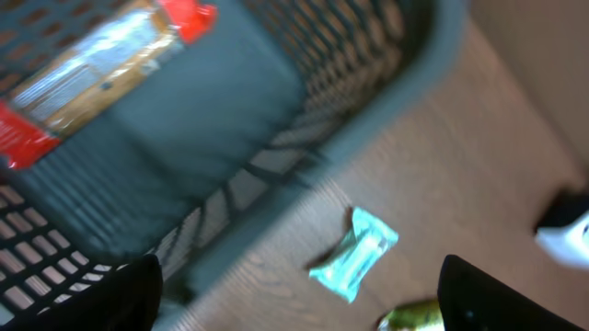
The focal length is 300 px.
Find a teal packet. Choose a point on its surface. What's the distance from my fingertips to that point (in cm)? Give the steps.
Where the fingertips would meet: at (292, 272), depth: about 9.5 cm
Teal packet: at (371, 237), depth: about 44.2 cm
Forward = object depth - fingertip depth = 44.2 - 9.5 = 34.7 cm
Right of the fingertips: about 11.3 cm
Down from the fingertips: about 7.2 cm
Total distance = sqrt(forward^2 + right^2 + down^2) = sqrt(34.7^2 + 11.3^2 + 7.2^2) = 37.2 cm
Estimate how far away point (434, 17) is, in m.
0.189
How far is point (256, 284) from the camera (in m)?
0.439
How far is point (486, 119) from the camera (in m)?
0.527
